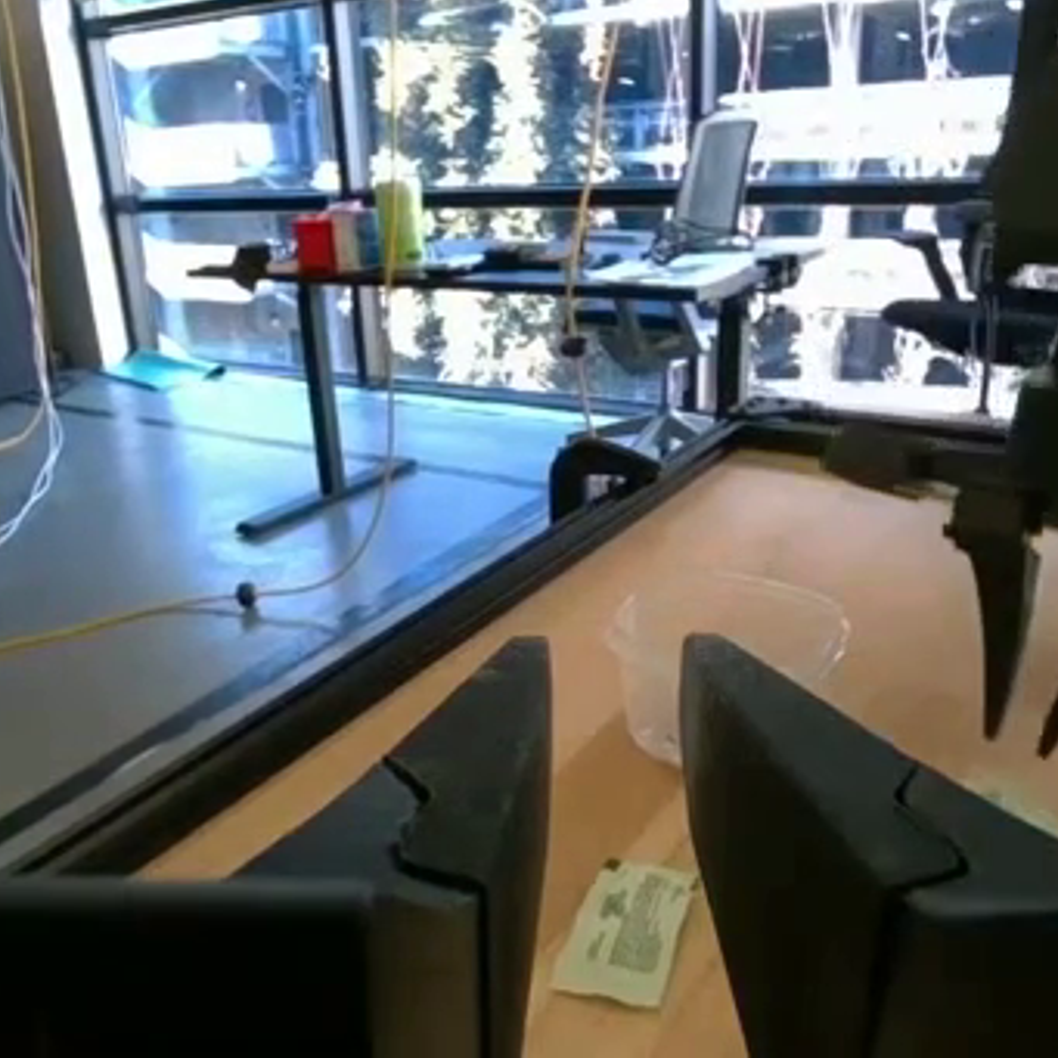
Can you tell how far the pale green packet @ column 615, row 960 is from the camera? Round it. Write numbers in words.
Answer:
thirty-one centimetres
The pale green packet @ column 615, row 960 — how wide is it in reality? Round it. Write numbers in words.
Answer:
three centimetres
